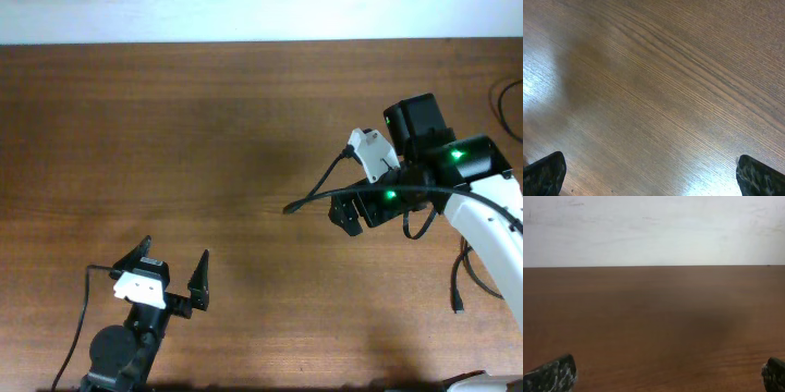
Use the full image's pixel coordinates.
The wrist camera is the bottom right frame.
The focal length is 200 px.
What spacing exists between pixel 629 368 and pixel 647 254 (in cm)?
40.4

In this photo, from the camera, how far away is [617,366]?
29.9 cm

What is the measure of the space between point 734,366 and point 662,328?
0.474 feet

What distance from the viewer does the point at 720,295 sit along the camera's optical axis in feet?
1.635

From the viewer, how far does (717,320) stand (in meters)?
0.407

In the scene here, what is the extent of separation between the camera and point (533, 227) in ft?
1.769

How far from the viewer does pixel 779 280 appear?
60.4 centimetres

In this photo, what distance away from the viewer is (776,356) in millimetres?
322

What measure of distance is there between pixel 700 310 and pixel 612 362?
0.219m

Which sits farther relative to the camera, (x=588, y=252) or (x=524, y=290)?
(x=588, y=252)

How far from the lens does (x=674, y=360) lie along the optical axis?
0.312 m

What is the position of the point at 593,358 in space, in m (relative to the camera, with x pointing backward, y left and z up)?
(-0.310, 0.092, -0.099)

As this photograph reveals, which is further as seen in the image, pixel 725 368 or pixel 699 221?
pixel 699 221

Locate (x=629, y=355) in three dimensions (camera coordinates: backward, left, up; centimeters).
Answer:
(-31.7, 3.8, -9.8)

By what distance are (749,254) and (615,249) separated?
1.531 ft

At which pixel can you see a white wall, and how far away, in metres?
(661, 223), 0.583 metres

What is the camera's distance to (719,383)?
275mm

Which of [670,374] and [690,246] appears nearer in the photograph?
[670,374]
